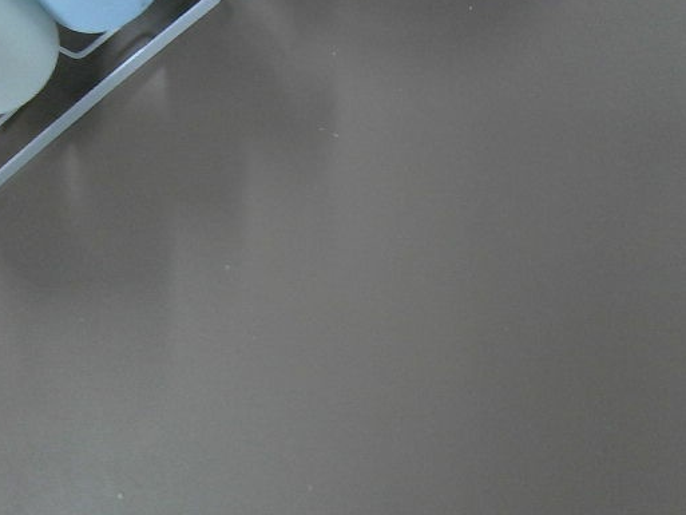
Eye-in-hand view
How far does the camera sit from the spot at (151, 446)?
=> 16.1 inches
If you measured straight from the spot at (68, 308) to the spot at (169, 331) with a ruler, what would you get?
=> 2.7 inches
How far away from the viewer does the spot at (511, 90) sit?
=> 15.4 inches
How far is it from the spot at (104, 236) over to the spot at (43, 166)?
=> 2.5 inches
Let me know the depth of the spot at (169, 331).
=> 16.0 inches
